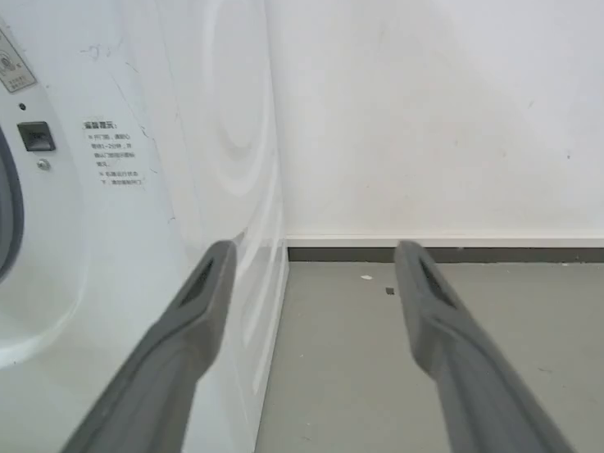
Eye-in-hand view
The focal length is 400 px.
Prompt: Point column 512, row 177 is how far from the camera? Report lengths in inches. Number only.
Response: 31.2

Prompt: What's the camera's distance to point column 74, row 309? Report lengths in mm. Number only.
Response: 365

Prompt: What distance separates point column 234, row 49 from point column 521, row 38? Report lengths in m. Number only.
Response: 0.508

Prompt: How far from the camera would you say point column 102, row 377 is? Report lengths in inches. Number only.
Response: 16.1

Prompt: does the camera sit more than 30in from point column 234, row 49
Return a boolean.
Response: false

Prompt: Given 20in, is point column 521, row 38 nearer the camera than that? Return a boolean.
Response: false

